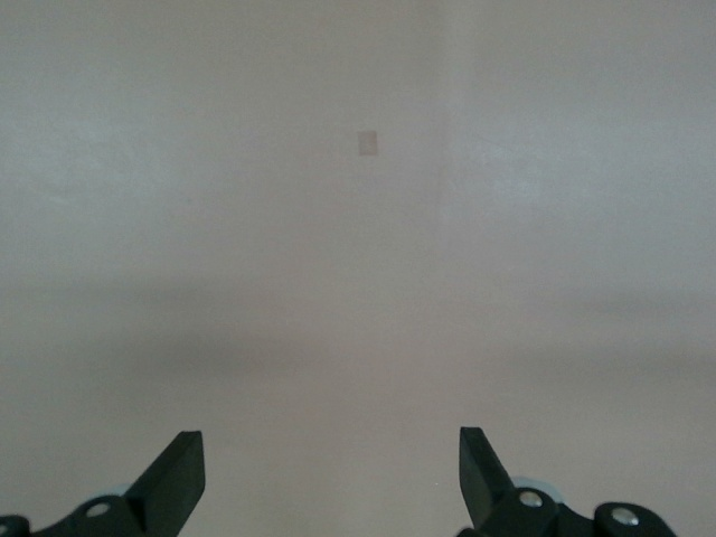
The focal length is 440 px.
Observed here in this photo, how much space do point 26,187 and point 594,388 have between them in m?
0.78

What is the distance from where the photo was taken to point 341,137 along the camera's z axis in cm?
53.4

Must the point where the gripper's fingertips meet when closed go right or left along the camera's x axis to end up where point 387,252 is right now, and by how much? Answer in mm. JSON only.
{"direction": "right", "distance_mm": 44}

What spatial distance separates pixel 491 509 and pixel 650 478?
665 mm

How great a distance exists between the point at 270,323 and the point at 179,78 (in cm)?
32.0

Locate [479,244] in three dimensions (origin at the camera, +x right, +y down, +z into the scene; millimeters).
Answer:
(152, -37, 557)

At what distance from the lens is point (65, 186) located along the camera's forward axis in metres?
0.53

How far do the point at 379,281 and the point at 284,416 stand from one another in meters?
0.22

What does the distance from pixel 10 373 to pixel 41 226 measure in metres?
0.20

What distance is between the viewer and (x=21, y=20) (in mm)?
506

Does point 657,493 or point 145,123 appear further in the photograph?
point 657,493

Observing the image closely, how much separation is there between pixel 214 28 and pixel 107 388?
0.48 m

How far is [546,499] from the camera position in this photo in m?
0.10

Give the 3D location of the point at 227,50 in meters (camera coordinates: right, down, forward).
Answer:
(-0.160, -0.267, 0.516)

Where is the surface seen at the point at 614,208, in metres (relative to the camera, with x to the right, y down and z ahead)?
(0.327, -0.084, 0.556)

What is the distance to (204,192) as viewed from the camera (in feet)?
1.77

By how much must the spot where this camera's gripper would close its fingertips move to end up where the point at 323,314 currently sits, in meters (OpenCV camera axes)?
(-0.039, -0.008, 0.401)

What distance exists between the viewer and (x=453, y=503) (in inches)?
23.98

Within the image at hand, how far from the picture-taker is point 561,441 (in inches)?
23.60

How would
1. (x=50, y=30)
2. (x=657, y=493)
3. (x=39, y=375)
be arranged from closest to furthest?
(x=50, y=30) → (x=39, y=375) → (x=657, y=493)

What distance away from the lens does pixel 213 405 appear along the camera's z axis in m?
0.58

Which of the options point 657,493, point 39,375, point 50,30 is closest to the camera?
point 50,30

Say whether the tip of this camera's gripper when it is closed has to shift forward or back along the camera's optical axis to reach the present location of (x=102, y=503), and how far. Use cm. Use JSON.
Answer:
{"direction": "back", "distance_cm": 6.1}

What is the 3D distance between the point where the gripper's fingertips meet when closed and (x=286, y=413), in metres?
0.45

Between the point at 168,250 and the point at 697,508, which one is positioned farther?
the point at 697,508

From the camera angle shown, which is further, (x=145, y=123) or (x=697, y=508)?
(x=697, y=508)

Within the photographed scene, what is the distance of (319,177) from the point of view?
54.0 cm
